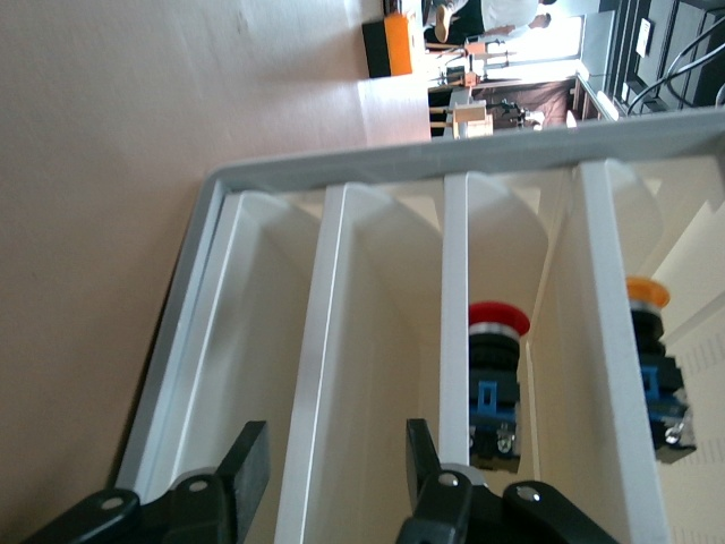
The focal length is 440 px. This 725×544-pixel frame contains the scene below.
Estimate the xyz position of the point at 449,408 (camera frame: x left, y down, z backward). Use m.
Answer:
(-0.034, 0.053, -0.177)

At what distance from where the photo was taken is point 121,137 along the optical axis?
0.206 metres

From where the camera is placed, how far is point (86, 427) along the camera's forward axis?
0.186 m

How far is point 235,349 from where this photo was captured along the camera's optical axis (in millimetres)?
242

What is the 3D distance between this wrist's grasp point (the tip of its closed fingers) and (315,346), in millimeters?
52

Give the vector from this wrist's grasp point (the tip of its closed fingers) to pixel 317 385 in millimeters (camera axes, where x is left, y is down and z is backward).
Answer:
(11, -14, -32)

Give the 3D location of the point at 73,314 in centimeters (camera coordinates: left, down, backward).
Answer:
(12.2, 1.6, -18.1)

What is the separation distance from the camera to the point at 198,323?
0.752 feet

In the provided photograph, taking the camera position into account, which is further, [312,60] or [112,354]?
[312,60]

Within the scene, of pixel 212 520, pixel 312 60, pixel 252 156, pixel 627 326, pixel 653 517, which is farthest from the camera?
pixel 312 60

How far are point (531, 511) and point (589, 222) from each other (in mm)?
143

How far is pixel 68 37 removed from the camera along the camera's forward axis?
18.1cm

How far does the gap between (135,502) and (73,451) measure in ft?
0.328

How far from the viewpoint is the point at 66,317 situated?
0.178 metres

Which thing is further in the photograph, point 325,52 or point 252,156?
point 325,52

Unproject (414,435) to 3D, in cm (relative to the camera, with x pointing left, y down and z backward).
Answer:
(-1.6, 5.2, -14.3)

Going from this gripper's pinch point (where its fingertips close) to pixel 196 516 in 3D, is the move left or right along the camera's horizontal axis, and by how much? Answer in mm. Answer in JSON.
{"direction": "left", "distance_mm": 28}

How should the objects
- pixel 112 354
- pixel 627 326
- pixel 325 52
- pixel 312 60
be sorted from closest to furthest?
pixel 627 326, pixel 112 354, pixel 312 60, pixel 325 52

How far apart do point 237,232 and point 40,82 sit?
0.112 m

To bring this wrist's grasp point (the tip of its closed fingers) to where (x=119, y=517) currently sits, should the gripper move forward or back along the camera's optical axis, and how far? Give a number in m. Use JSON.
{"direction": "back", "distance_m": 0.063}

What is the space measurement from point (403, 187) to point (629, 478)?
168 millimetres

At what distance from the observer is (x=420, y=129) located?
1.041 metres

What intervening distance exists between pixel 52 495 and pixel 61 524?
9.7cm

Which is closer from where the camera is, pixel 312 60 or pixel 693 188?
pixel 693 188

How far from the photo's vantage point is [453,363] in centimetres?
18.5

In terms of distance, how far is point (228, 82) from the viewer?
0.294 meters

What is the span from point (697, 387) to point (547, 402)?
72 mm
